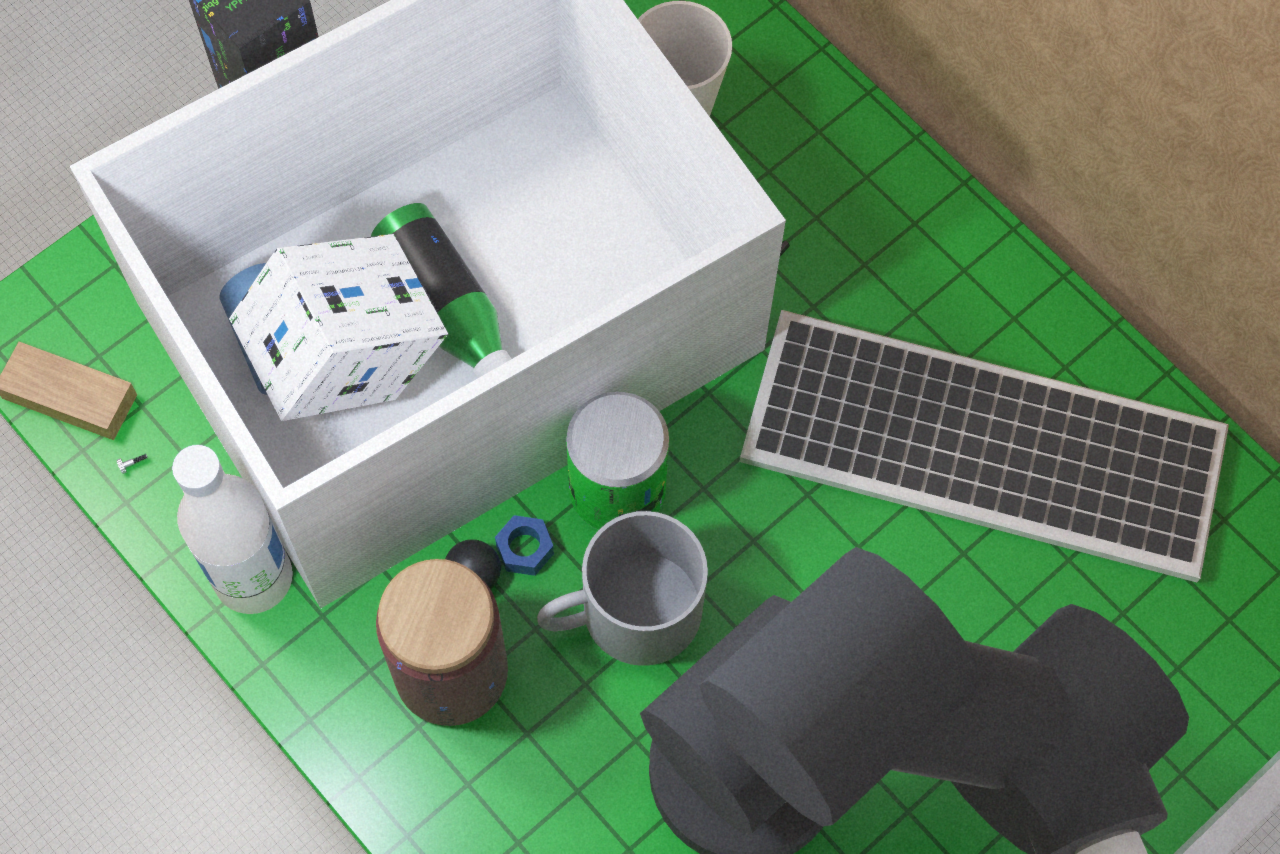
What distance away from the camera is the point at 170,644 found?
2.31 m

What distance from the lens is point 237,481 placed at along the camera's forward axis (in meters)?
1.43

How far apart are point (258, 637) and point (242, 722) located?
2.479 ft

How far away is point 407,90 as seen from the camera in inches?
62.97

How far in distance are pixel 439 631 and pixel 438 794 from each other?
6.69 inches

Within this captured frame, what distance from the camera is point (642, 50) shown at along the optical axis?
58.76 inches

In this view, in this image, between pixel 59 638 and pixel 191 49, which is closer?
pixel 59 638

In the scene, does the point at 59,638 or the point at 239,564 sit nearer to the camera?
the point at 239,564

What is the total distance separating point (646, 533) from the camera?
1532mm

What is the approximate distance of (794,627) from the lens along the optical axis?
1.14 m

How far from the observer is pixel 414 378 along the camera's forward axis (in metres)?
1.63

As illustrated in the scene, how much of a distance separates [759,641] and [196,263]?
2.253 feet

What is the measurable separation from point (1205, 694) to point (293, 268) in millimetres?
737

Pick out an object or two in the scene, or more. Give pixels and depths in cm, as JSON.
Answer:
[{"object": "jar", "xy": [443, 642], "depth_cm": 139.7}, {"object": "bottle", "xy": [230, 533], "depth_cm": 141.7}]

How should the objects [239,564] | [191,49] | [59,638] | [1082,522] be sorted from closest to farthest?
1. [239,564]
2. [1082,522]
3. [59,638]
4. [191,49]

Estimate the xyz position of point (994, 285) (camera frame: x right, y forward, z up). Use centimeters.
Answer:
(28.4, 166.9, 11.4)

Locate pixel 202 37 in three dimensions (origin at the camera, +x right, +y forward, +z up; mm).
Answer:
(-335, 1592, 298)

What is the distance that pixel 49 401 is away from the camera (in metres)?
1.60
